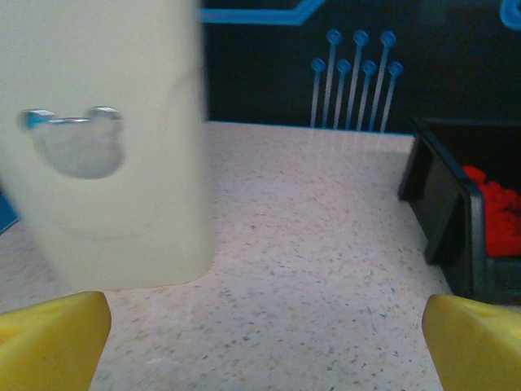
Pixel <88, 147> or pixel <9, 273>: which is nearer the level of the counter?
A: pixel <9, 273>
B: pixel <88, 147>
A
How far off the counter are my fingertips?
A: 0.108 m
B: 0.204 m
A
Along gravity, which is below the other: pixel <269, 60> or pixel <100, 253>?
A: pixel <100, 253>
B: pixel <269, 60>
A
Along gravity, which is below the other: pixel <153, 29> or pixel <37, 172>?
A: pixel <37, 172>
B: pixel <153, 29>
A
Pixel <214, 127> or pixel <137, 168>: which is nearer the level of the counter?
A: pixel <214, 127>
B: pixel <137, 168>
A
